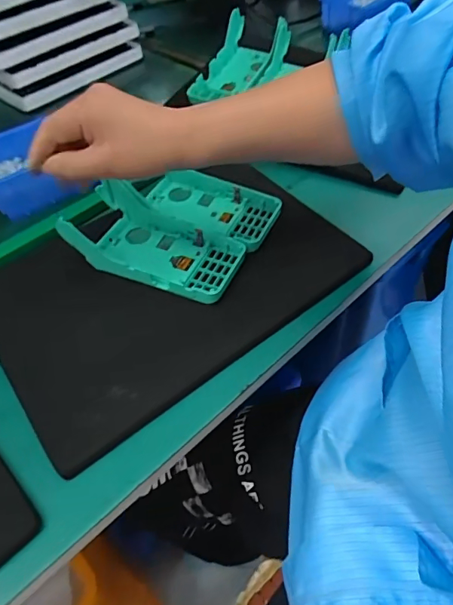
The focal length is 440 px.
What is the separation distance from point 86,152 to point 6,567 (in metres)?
0.298

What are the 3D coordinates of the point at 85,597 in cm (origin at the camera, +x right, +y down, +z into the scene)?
(-18.2, 39.0, 58.8)

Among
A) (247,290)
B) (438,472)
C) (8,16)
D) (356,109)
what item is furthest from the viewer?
(8,16)

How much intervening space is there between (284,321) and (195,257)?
0.117 m

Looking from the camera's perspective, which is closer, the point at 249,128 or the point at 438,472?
the point at 438,472

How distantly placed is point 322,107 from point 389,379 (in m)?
0.224

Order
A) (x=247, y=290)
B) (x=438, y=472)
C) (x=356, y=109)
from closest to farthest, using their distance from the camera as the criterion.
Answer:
1. (x=438, y=472)
2. (x=356, y=109)
3. (x=247, y=290)

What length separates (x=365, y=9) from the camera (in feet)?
2.292

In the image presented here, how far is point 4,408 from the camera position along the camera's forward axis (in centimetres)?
38.3

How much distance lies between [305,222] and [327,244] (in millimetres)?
37

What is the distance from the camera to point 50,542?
31.8 centimetres

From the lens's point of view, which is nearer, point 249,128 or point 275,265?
point 249,128

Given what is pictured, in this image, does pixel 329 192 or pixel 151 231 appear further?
pixel 329 192

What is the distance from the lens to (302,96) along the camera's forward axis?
0.339 meters

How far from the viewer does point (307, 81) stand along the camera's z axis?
33.9 cm

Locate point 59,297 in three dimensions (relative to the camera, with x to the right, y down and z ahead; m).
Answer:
(-0.154, -0.004, 0.430)

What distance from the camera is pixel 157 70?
2.503 feet

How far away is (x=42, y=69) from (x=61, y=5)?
0.089m

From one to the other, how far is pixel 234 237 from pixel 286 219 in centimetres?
6.1

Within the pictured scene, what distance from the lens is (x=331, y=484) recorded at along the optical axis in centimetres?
31.1

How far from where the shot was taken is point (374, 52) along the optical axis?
0.307 metres

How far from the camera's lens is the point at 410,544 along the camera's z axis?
273 millimetres

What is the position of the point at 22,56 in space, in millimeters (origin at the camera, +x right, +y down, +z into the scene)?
(-282, -345, 655)
